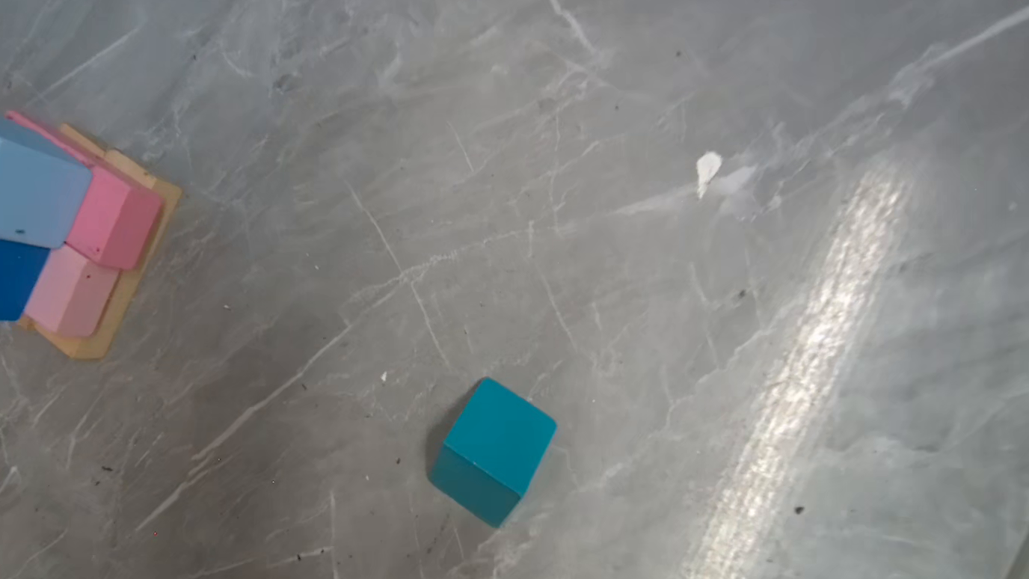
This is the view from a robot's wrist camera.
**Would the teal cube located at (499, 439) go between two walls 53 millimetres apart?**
Yes.

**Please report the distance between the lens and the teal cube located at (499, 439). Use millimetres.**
Roughly 164 millimetres.

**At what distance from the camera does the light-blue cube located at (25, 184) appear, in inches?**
Roughly 6.2 inches.

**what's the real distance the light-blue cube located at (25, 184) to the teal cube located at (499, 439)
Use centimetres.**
Roughly 16.6 centimetres.

